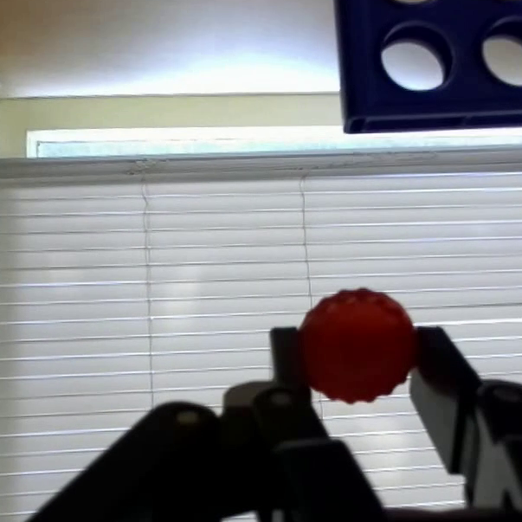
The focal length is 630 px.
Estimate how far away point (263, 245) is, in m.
0.77
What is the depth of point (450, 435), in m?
0.14
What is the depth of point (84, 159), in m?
0.76
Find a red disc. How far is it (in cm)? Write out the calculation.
Location: (356, 329)
Endpoints: (353, 290), (363, 400)
Span in the image = sqrt((363 - 353)^2 + (400 - 290)^2) = 110 px
Actual span ≈ 2.8 cm
Depth = focal length * actual span / span in the image = 630 * 2.8 / 110 = 16.0 cm
